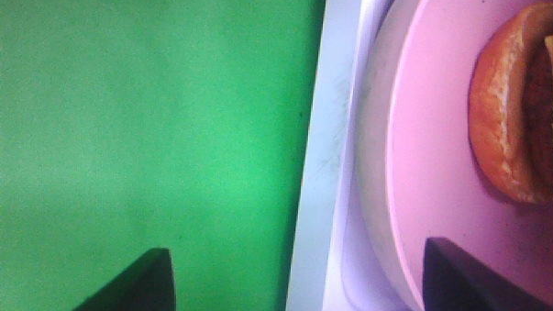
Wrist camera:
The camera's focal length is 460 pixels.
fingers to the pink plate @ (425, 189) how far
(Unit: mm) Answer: 119
